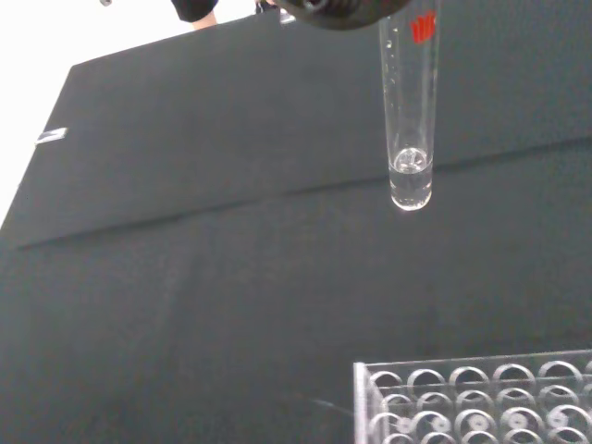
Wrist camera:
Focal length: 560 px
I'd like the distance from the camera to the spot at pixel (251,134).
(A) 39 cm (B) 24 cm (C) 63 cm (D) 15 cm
C
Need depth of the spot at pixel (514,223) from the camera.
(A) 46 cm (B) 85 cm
A
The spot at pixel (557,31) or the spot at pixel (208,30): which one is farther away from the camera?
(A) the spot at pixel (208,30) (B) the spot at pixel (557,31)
A
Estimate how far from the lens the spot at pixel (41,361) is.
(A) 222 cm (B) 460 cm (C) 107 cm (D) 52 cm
D
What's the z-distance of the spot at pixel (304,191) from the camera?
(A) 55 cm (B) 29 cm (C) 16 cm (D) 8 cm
A
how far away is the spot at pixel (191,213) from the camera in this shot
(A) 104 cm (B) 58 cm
B
